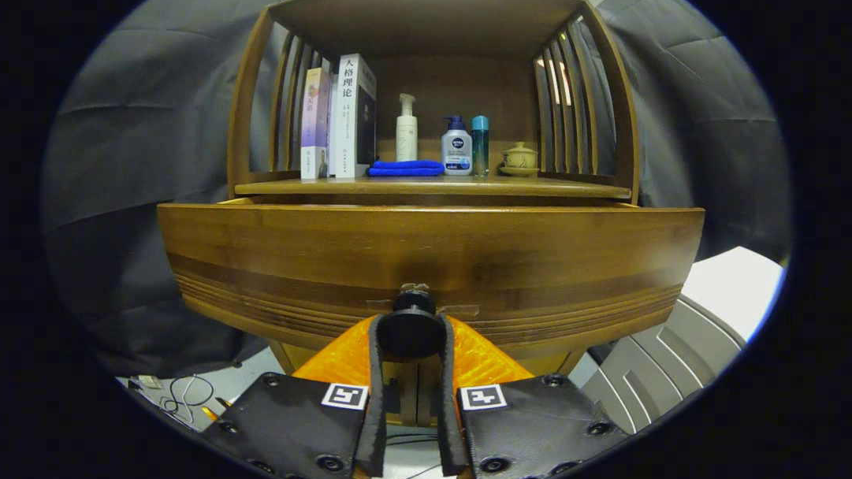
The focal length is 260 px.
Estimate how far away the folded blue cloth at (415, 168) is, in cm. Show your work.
Real size ~ 13.7 cm
Opposite edges: (369, 168), (444, 168)
Size in the image = 444 - 369 = 75 px
Distance = focal length * real size / size in the image = 260 * 13.7 / 75 = 47.5 cm
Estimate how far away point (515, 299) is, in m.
0.16
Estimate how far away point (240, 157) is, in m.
0.30
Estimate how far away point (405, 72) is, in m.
0.58
